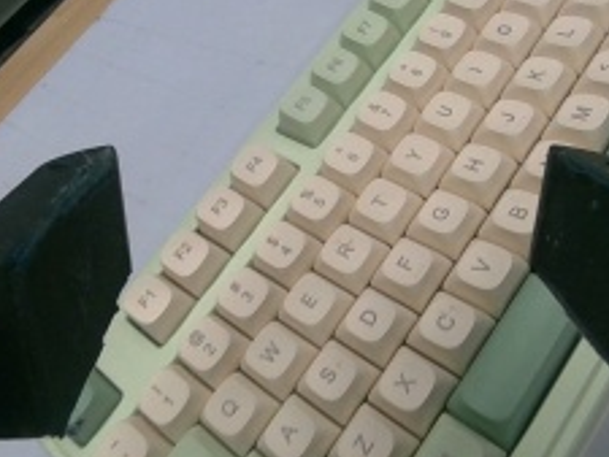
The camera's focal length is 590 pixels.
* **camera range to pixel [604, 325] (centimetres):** 9.3
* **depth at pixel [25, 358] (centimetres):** 7.6
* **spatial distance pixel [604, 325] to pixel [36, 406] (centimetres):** 8.5
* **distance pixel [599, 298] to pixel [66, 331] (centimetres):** 8.2
